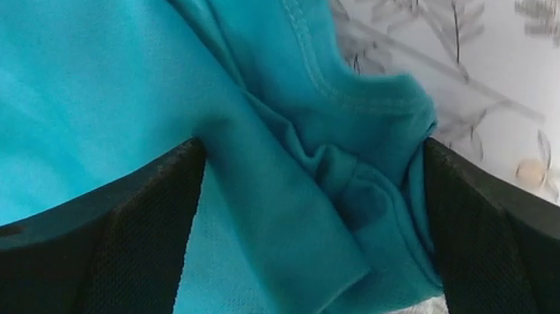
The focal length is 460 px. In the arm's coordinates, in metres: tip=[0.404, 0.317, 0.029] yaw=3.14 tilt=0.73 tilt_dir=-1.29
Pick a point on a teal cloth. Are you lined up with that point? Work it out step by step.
Teal cloth: pixel (134, 2)
Where the gripper would land if lowered straight down: (310, 148)
Gap right in the picture: about -0.055 m
Gap up in the picture: about 0.047 m
Picture right, in the arm's axes = (cos(yaw), sin(yaw)) = (cos(3.14), sin(3.14)) = (-1.000, 0.002)
Picture up, in the arm's axes = (-sin(yaw), cos(yaw)) = (-0.002, -1.000)
Move = gap right * picture right + gap up * picture up = -0.055 * (-1.000, 0.002) + 0.047 * (-0.002, -1.000) = (0.055, -0.047) m
Goal = tip + move = (0.404, 0.317) + (0.055, -0.047) = (0.459, 0.270) m
Length of the move = sqrt(0.055^2 + (-0.047)^2) = 0.072 m
Lined up (within 0.02 m)? 0.072 >= 0.02, so no
